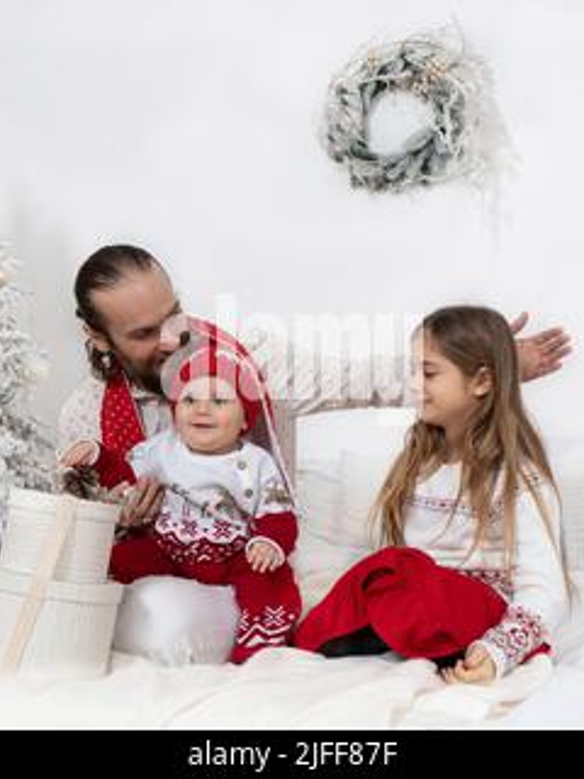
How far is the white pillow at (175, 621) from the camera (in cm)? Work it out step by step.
Endpoints: (116, 621), (237, 620)
True span ≈ 17.8 cm
Span in pixels = √((237 - 116)² + (621 - 620)²) = 121 px
Focal length ≈ 1210 px
Depth = focal length · true span / span in pixels = 1210 · 17.8 / 121 = 178.0 cm
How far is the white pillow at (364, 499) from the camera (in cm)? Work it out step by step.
Endpoints: (369, 450), (359, 548)
True span ≈ 20.2 cm
Span in pixels = √((369 - 359)² + (548 - 450)²) = 99 px
Depth = focal length · true span / span in pixels = 1210 · 20.2 / 99 = 246.9 cm
